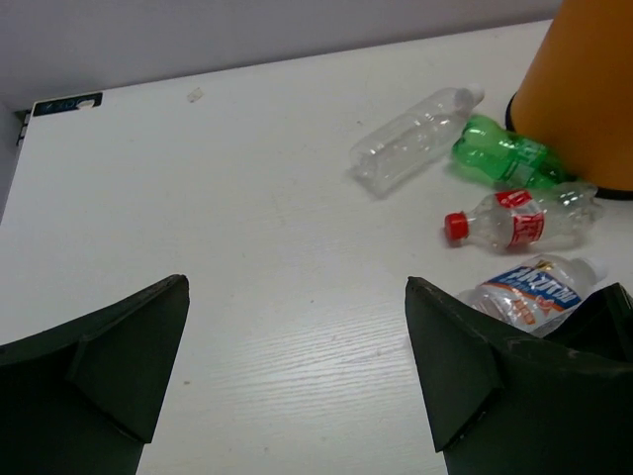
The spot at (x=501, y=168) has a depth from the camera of 46.1 cm.
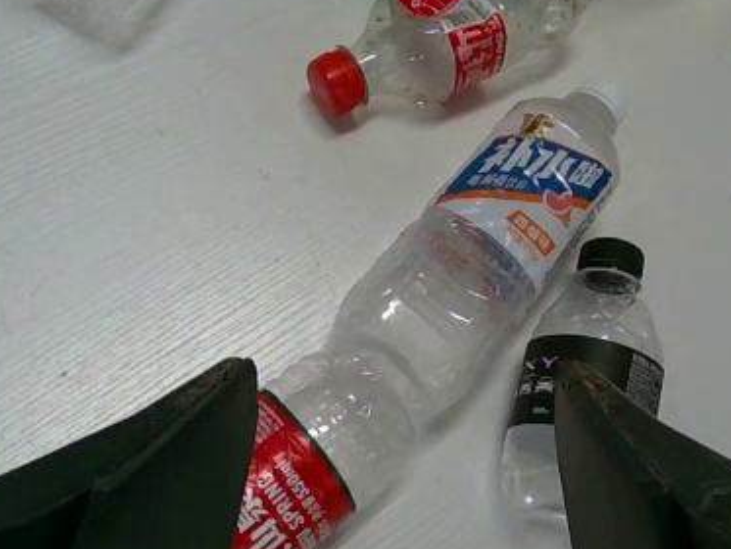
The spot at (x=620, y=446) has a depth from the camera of 9.5 cm.
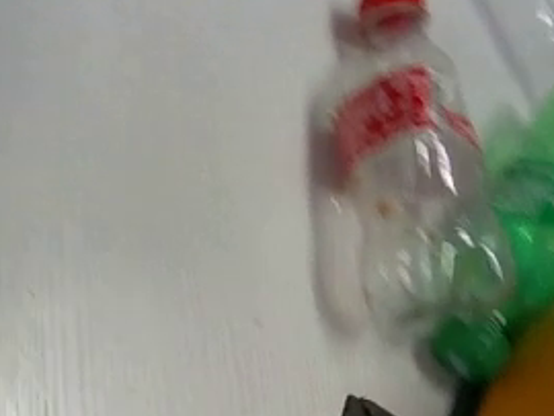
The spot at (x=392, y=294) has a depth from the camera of 32.6 cm.
